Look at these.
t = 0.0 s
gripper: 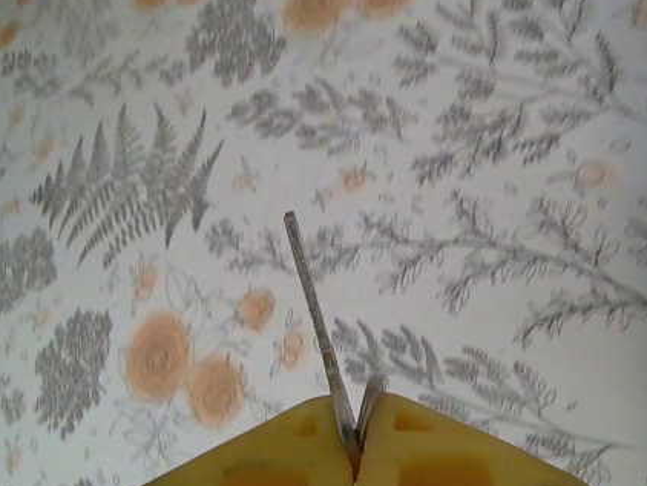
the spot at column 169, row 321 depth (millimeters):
289
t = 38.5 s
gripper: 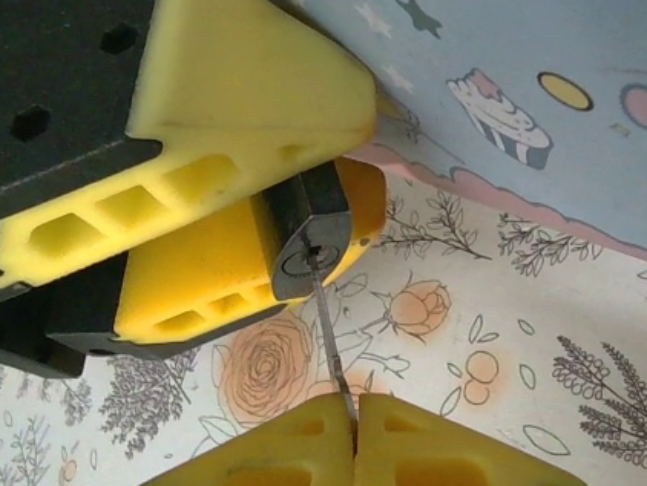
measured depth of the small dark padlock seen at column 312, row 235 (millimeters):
108
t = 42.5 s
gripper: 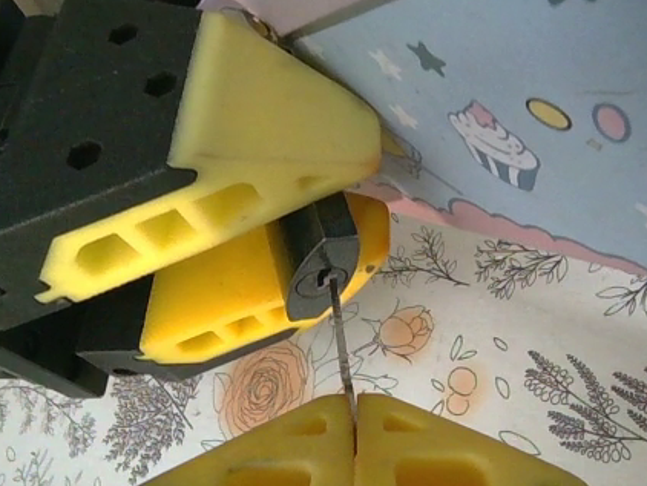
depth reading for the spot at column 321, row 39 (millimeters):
103
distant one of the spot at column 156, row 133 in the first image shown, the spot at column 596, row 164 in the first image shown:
spot at column 156, row 133 in the first image shown
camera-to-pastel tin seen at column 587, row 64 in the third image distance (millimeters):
64
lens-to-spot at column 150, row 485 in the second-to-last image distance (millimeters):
70
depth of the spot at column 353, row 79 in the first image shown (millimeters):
276
